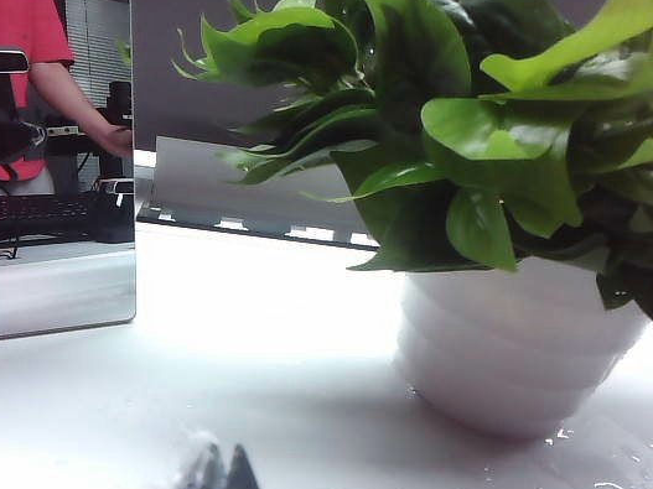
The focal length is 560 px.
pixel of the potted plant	(490, 191)
